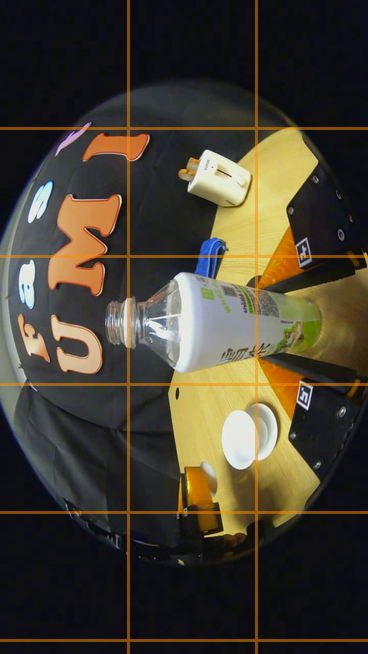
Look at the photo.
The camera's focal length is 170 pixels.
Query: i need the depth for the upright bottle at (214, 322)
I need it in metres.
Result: 0.079 m
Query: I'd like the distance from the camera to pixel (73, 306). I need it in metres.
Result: 0.483 m
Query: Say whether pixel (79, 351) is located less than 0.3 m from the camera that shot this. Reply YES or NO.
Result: NO
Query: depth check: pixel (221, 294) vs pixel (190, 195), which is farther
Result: Pixel (190, 195)
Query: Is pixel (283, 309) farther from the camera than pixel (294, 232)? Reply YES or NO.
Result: YES
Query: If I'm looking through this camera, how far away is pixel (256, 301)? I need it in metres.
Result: 0.093 m
